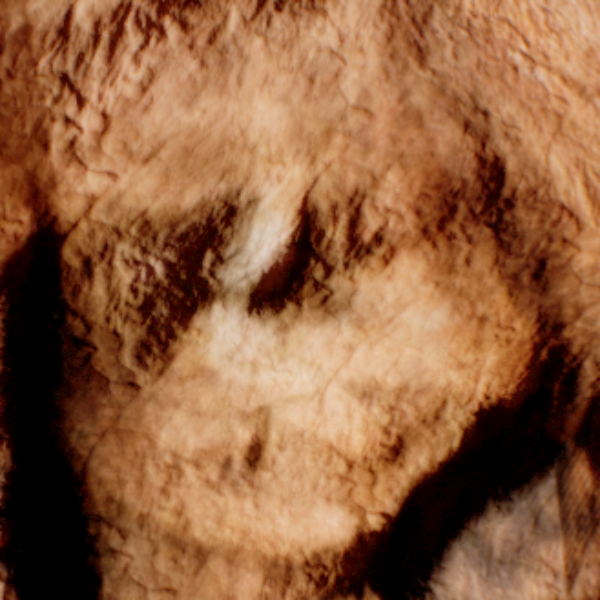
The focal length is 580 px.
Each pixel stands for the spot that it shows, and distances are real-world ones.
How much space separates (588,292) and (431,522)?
117 cm

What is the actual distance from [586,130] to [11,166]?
7.76ft

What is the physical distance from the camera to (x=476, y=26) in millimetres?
2749

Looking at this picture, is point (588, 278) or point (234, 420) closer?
point (234, 420)

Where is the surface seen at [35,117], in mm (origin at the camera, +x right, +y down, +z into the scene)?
(-1024, -685, 2246)

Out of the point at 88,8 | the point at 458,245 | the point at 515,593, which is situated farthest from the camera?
the point at 515,593

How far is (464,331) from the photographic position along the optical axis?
103 inches

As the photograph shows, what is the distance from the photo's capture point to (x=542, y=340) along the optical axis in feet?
8.80

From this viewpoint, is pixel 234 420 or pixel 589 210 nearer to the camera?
pixel 234 420

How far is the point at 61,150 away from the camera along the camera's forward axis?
2.28 m

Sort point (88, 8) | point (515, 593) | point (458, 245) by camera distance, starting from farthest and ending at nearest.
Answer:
point (515, 593), point (458, 245), point (88, 8)

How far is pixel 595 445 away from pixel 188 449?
80.4 inches

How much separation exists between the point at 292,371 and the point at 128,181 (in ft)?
3.32

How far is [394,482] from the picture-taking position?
2.55m

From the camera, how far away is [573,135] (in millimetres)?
2744

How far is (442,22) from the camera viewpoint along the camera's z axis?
104 inches

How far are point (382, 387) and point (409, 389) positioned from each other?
0.13 m

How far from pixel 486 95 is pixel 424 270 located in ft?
2.37

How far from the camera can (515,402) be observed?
9.02 ft

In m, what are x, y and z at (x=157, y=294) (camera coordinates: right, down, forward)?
(-0.59, -0.01, 2.36)

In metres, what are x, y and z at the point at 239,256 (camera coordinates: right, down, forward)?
(-0.26, -0.16, 2.44)

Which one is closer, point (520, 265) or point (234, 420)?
point (234, 420)

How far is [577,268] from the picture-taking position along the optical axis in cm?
262
